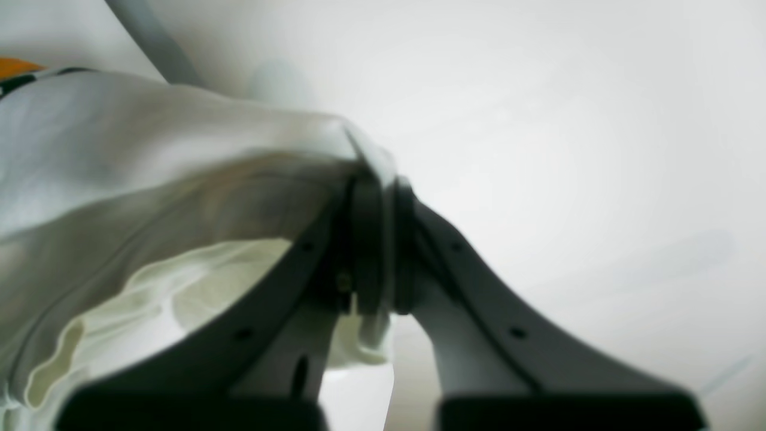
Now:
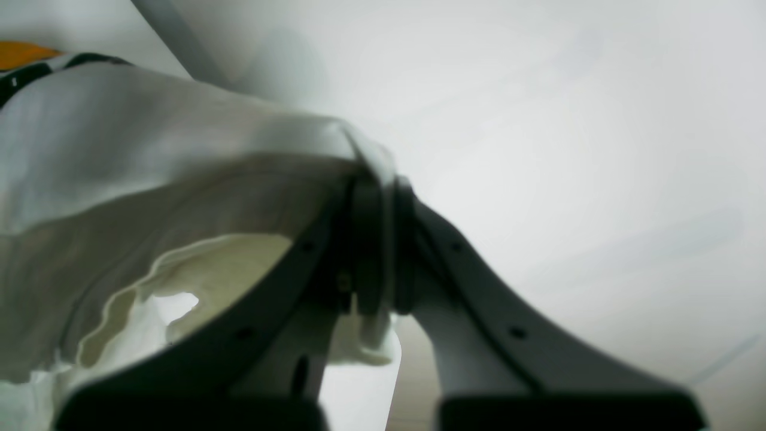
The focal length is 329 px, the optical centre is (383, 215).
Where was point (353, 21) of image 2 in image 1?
[341, 42]
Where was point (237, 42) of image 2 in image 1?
[227, 62]
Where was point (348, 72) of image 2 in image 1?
[336, 91]
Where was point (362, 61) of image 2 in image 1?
[350, 80]
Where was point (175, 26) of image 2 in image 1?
[166, 46]
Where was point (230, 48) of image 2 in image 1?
[220, 68]
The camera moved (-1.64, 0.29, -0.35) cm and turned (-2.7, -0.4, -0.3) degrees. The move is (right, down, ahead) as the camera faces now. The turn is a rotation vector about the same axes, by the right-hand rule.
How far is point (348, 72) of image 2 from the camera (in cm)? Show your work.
Match in image 1: (336, 91)
Lens distortion: small
Without the rotation = (336, 91) rotated by (2.7, 0.4, 0.3) degrees = (338, 73)
Parallax in x = 338 − 348 = -10 px
Pixels from centre = 338 − 383 = -45 px
Depth = (focal length × move right − pixels from centre × move ahead) / parallax = (329 × (-1.64) − (-45) × (-0.35)) / (-10) = (-539.56 − 15.75) / (-10) = -555.31 / (-10) = 55.5 cm
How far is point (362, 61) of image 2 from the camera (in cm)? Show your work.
Match in image 1: (350, 80)
Lens distortion: small
Without the rotation = (350, 80) rotated by (2.7, 0.4, 0.3) degrees = (352, 61)
Parallax in x = 352 − 362 = -10 px
Pixels from centre = 352 − 383 = -31 px
Depth = (focal length × move right − pixels from centre × move ahead) / parallax = (329 × (-1.64) − (-31) × (-0.35)) / (-10) = (-539.56 − 10.85) / (-10) = -550.41 / (-10) = 55.0 cm
